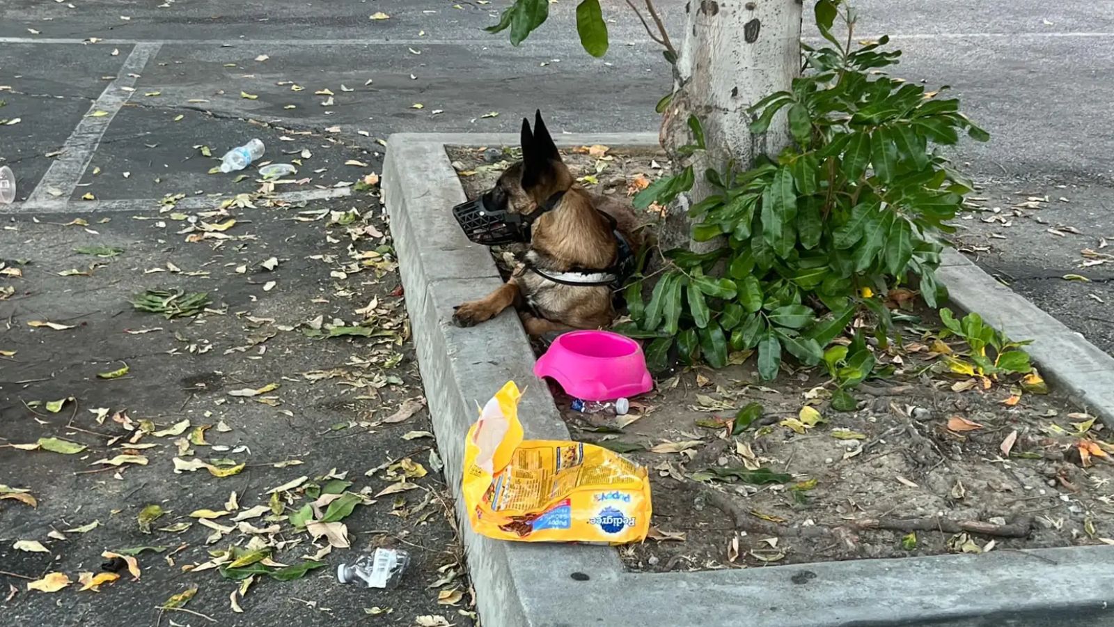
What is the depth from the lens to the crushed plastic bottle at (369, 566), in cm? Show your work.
Opposite edges: (337, 567), (404, 573)
Real size parallel to the image plane ≈ 21.8 cm
Size in the image = √((404 - 337)² + (573 - 567)²) = 67 px
Focal length ≈ 1060 px
Distance = focal length · real size / size in the image = 1060 · 21.8 / 67 = 344.9 cm
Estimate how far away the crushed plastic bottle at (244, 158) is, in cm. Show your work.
Opposite edges: (218, 168), (264, 145)
Real size parallel to the image plane ≈ 35.1 cm
Size in the image = √((264 - 218)² + (168 - 145)²) = 51 px
Distance = focal length · real size / size in the image = 1060 · 35.1 / 51 = 729.5 cm
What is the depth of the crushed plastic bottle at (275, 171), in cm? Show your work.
Opposite edges: (258, 172), (297, 170)
Real size parallel to the image plane ≈ 26.0 cm
Size in the image = √((297 - 258)² + (172 - 170)²) = 39 px
Distance = focal length · real size / size in the image = 1060 · 26.0 / 39 = 706.7 cm
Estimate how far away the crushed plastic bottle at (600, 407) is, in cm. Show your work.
Opposite edges: (571, 406), (629, 406)
Real size parallel to the image plane ≈ 21.6 cm
Size in the image = 629 - 571 = 58 px
Distance = focal length · real size / size in the image = 1060 · 21.6 / 58 = 394.8 cm
